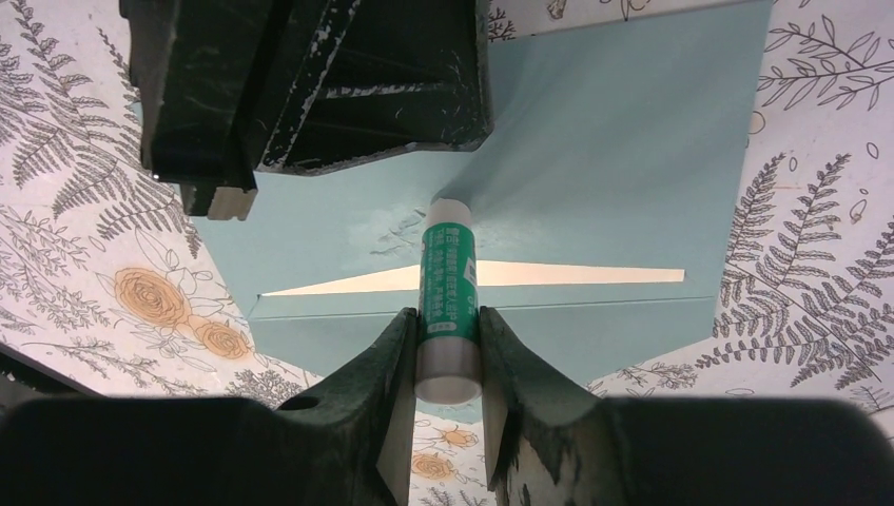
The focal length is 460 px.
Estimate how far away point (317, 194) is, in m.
0.19
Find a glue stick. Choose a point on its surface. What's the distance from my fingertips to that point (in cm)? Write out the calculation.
Where the fingertips would meet: at (448, 314), depth ≈ 14.9 cm
Glue stick: at (448, 355), depth ≈ 12.5 cm
Ahead = object depth − fingertip depth = 12.5 − 14.9 = -2.4 cm
Right of the fingertips ≈ 0.0 cm
Down from the fingertips ≈ 0.8 cm
Distance = √(ahead² + right² + down²) = √((-2.4)² + 0.0² + 0.8²) = 2.5 cm
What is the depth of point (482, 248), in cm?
19.0
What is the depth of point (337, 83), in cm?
9.2
